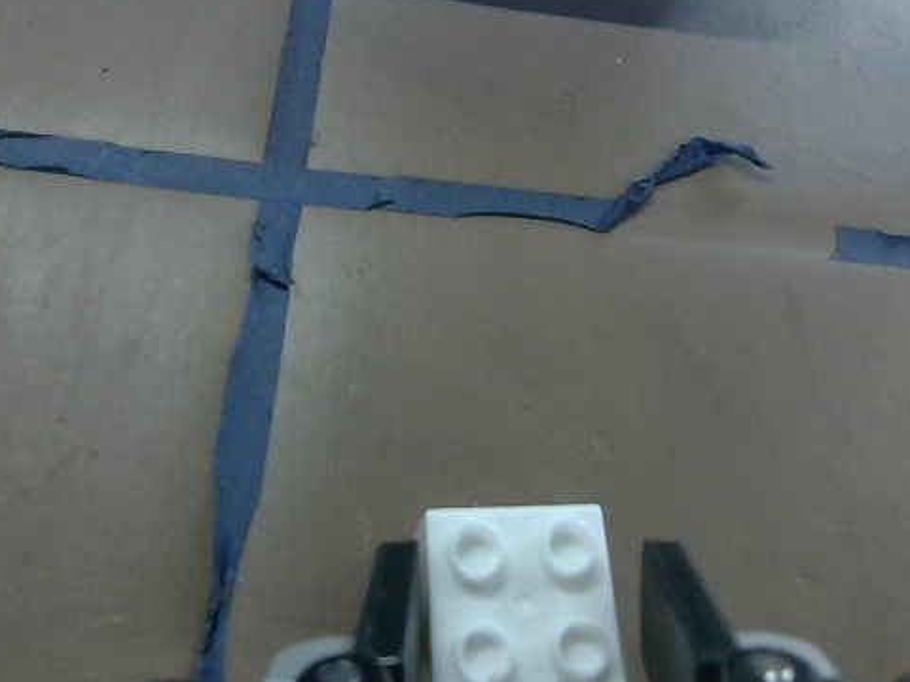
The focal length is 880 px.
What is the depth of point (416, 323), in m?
0.191
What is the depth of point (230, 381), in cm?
17.9
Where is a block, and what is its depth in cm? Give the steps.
Location: (524, 628)
Edges: (428, 612), (612, 607)
Apparent size = √((612 − 428)² + (612 − 607)²) = 184 px
Actual size ≈ 3.1 cm
Depth = focal length × actual size ÷ apparent size = 880 × 3.1 ÷ 184 = 14.8 cm
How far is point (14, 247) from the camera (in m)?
0.186
